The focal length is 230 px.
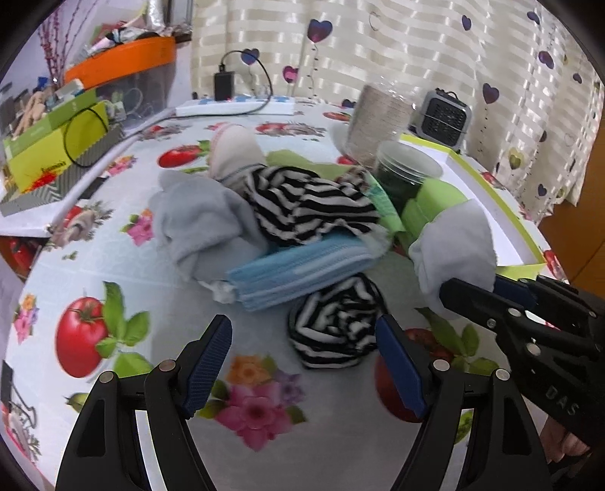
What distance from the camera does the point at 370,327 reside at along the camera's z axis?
0.411 ft

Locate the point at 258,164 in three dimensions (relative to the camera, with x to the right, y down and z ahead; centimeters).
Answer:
(-3.5, -7.4, 17.5)

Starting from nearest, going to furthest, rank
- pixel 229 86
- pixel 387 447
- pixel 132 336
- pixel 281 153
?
pixel 387 447 < pixel 132 336 < pixel 281 153 < pixel 229 86

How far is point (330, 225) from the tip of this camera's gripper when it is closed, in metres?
0.056

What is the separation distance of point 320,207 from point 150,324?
135 millimetres

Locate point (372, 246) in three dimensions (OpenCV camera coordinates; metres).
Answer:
(0.052, -0.008, 0.165)

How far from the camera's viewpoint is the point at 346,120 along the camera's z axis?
0.442 m

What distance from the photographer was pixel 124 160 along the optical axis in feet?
0.852

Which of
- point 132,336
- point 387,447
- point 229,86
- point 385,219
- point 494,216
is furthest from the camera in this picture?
point 229,86

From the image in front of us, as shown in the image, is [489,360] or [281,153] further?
[281,153]

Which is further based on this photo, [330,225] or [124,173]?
[124,173]

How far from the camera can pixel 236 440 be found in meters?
0.092

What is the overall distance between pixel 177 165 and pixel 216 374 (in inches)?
10.33

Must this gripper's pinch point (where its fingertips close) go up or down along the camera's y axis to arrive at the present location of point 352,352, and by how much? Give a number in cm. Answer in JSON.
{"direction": "down", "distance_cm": 1.8}

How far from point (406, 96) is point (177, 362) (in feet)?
1.045

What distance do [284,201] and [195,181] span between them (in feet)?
0.185

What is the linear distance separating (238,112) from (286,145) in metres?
0.195

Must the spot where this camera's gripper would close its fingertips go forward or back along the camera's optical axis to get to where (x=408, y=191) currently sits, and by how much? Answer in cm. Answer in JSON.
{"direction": "forward", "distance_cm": 6.0}

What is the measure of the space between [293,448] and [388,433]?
0.055 meters

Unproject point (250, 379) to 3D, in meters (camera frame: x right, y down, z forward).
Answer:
(-0.029, 0.069, 0.117)

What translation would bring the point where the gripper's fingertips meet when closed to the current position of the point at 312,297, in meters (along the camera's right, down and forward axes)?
(0.006, -0.011, 0.002)

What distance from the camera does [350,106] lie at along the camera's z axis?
51.9 cm

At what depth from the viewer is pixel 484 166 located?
513 millimetres

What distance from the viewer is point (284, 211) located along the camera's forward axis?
13.7 cm

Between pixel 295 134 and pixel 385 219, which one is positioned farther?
pixel 295 134

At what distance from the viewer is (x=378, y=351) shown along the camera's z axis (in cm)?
13.5

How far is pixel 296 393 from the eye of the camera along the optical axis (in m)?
0.114
